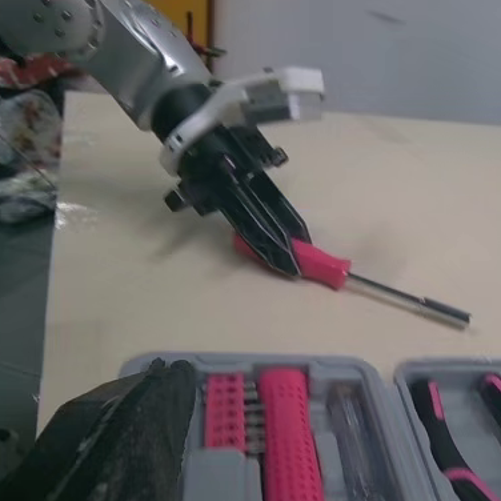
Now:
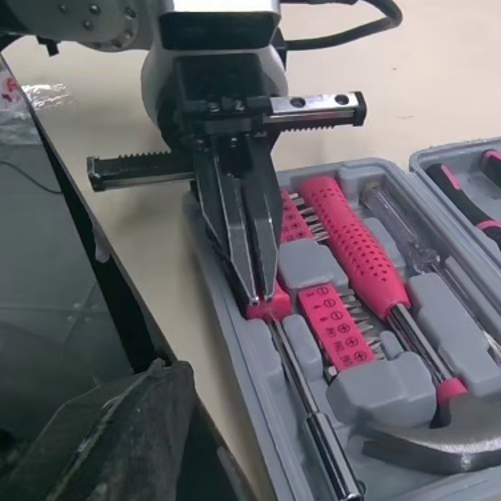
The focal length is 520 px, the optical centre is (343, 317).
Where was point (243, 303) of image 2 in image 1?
out of view
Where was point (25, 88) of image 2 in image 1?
[61, 205]
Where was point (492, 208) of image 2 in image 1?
[475, 449]
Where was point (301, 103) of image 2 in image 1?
moved
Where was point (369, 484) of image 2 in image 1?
out of view
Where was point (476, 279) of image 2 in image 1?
out of view
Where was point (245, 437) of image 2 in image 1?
out of view
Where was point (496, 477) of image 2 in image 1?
out of view
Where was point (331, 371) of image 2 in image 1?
out of view
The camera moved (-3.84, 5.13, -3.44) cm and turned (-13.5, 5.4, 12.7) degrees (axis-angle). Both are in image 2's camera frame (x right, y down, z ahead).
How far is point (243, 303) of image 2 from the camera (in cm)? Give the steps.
Match in image 1: out of view, so can't triangulate
Estimated depth ≈ 20.8 cm
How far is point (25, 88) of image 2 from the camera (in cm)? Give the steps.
Match in image 1: (61, 205)
Lens distortion: small
With the camera's turn undone = (61, 205) rotated by (13.5, -5.4, -12.7) degrees = (-64, 139)
Parallax in x = -64 − 25 = -89 px
Pixels from centre = -64 − 343 = -407 px
Depth = (focal length × move right − pixels from centre × move ahead) / parallax = (520 × (-3.84) − (-407) × (-3.44)) / (-89) = (-1996.8 − 1400.08) / (-89) = -3396.88 / (-89) = 38.2 cm
